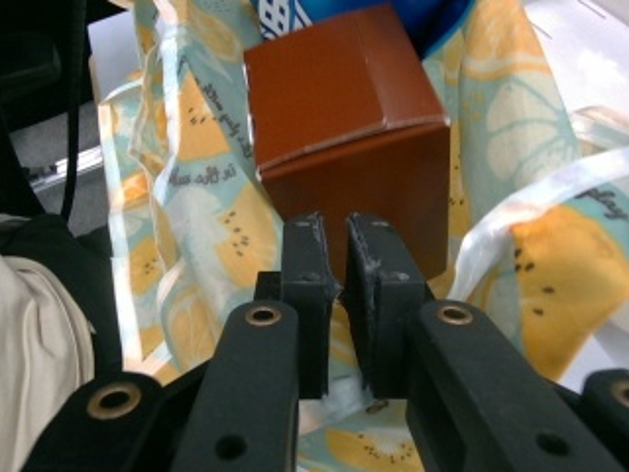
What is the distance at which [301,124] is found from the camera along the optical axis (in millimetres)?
121

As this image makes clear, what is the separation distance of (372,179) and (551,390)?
0.064m

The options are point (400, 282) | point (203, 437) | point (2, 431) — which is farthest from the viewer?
point (2, 431)

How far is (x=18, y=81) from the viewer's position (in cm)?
40.9

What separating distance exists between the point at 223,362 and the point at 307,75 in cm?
9.4

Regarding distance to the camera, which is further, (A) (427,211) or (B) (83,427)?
(A) (427,211)

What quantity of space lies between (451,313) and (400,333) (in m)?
0.010

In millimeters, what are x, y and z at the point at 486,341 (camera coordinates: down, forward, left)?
(16, 67, -27)

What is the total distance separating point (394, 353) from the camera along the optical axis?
8.1 cm

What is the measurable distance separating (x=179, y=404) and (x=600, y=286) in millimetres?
78

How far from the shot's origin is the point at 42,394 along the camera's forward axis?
11.40 inches

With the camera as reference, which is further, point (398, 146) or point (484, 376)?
point (398, 146)

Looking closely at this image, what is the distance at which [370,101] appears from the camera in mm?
117

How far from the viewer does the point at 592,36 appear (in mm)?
378

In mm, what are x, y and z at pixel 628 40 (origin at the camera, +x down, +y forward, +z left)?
(-168, 368, -270)

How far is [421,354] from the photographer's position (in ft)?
0.233

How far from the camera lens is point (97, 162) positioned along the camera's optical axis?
4.217 feet
